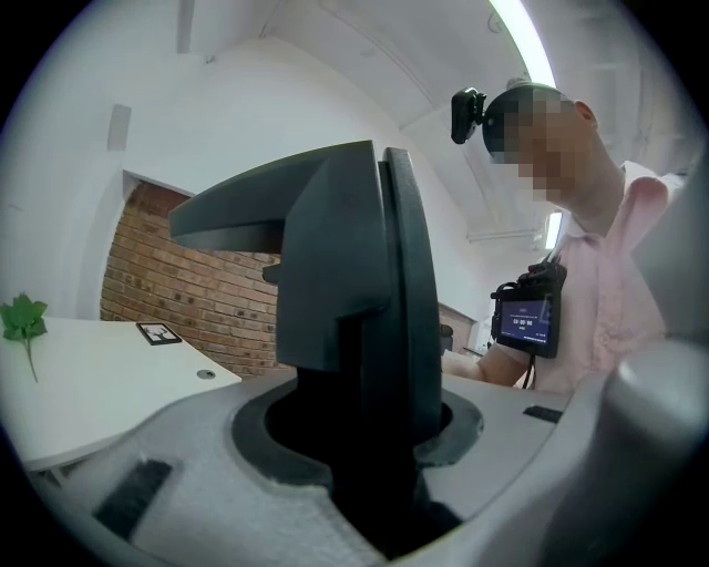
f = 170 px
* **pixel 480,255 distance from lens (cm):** 318
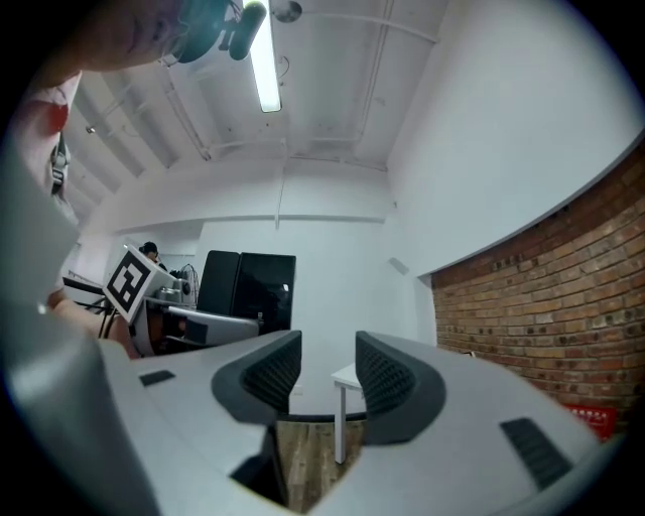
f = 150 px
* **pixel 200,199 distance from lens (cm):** 174
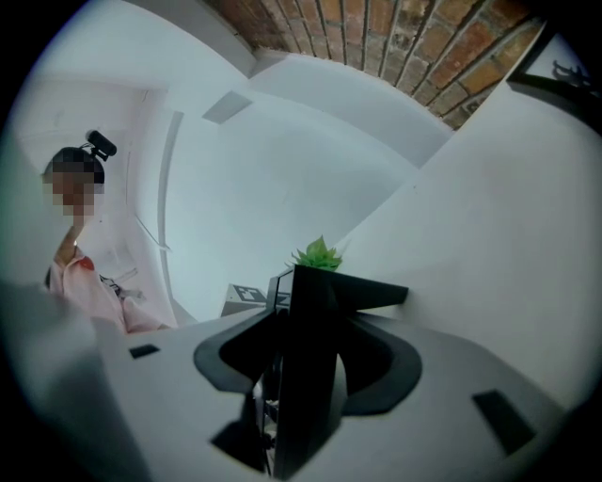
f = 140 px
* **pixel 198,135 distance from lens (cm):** 67
